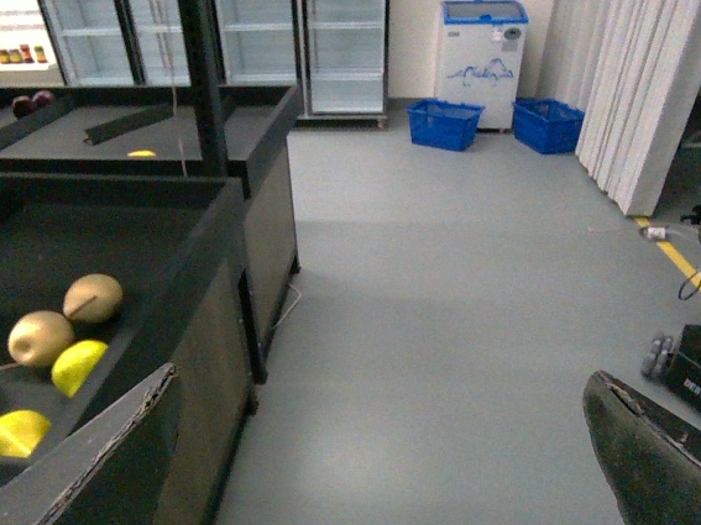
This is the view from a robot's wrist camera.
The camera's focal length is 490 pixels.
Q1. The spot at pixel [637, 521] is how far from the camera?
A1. around 0.084 m

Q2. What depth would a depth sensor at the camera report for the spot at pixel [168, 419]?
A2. around 0.092 m

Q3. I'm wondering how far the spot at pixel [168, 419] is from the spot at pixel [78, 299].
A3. around 0.797 m

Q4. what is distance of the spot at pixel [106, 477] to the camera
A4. around 0.072 m

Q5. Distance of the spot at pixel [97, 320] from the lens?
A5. around 0.786 m

